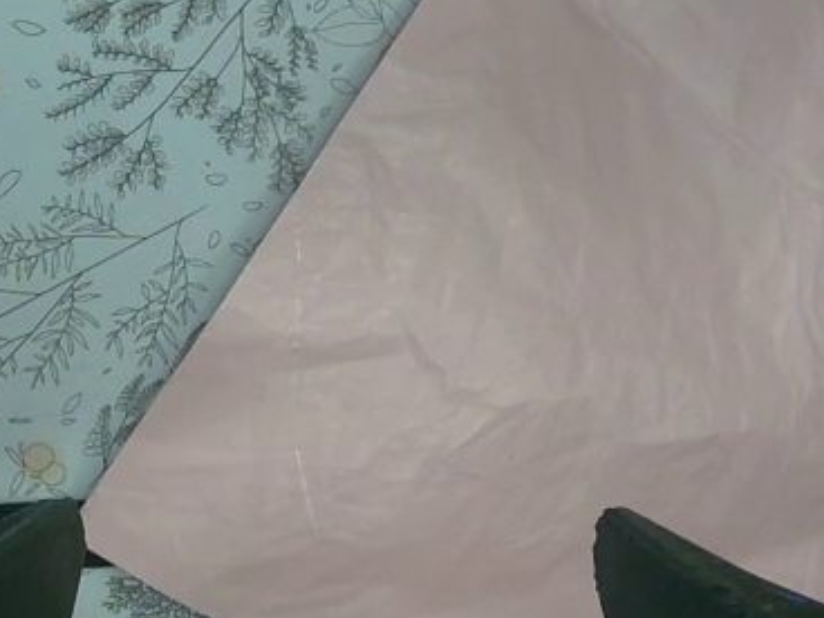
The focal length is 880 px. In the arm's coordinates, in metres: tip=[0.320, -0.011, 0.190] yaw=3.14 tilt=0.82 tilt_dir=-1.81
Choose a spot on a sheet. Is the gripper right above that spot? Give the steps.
Sheet: at (681, 229)
Going straight down, the gripper lands at: (232, 435)
Gap right in the image: about 0.180 m
Gap up in the image: about 0.076 m
Image right, in the arm's axes = (cos(yaw), sin(yaw)) = (cos(3.14), sin(3.14)) = (-1.000, 0.002)
Image up, in the arm's axes = (-sin(yaw), cos(yaw)) = (-0.002, -1.000)
Move = gap right * image right + gap up * image up = 0.180 * (-1.000, 0.002) + 0.076 * (-0.002, -1.000) = (-0.180, -0.076) m
Target = tip + move = (0.320, -0.011) + (-0.180, -0.076) = (0.140, -0.087) m
Distance to move = sqrt((-0.180)^2 + (-0.076)^2) = 0.195 m
Lined up (within 0.02 m)? 0.195 >= 0.02, so no
